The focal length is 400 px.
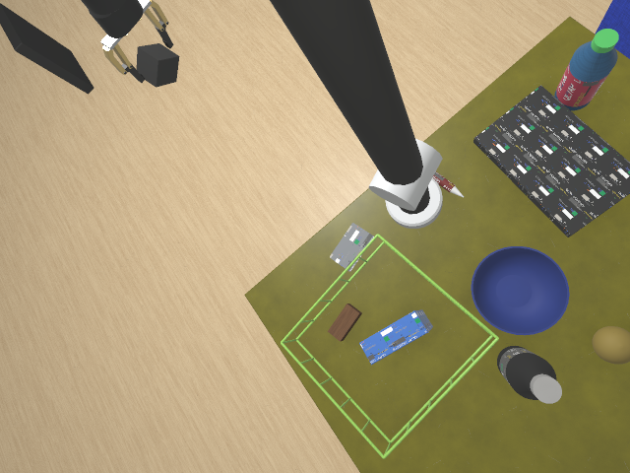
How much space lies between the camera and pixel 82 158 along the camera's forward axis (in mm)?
2251

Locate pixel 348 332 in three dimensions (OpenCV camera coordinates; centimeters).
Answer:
(6.6, 18.7, 77.5)

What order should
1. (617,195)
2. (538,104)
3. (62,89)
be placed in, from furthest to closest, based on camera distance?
(62,89)
(538,104)
(617,195)

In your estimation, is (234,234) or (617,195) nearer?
(617,195)

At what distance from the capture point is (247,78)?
77.95 inches

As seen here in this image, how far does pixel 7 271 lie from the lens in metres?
2.29

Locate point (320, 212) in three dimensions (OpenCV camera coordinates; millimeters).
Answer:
(24, -105, 1736)

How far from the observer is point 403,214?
0.74m

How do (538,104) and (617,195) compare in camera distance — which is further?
(538,104)

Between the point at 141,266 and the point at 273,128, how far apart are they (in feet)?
3.11

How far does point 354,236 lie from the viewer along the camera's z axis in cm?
80.3

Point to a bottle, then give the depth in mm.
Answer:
[588,70], 606 mm

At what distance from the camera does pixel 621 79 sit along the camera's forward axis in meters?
0.70

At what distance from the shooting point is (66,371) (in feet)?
6.67

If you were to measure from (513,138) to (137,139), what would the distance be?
1.97 meters

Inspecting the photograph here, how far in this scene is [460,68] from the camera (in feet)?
5.40

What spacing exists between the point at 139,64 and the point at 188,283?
1.29 meters

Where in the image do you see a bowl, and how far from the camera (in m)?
(520,291), 0.689 m

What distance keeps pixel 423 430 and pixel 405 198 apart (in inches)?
16.70

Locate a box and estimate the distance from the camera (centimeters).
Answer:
[556, 161], 68.8 centimeters
